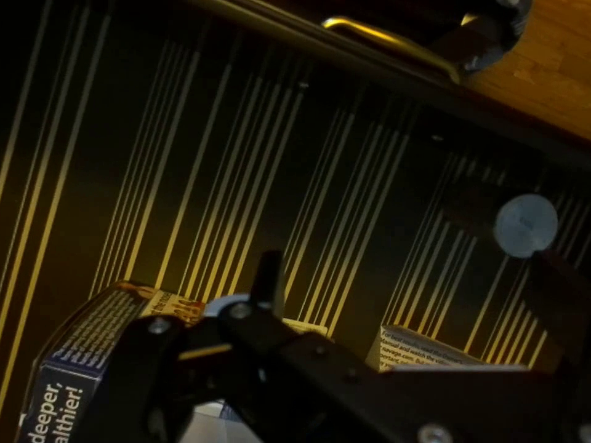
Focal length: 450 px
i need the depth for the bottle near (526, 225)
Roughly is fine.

29 centimetres

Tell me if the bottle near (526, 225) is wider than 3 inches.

no

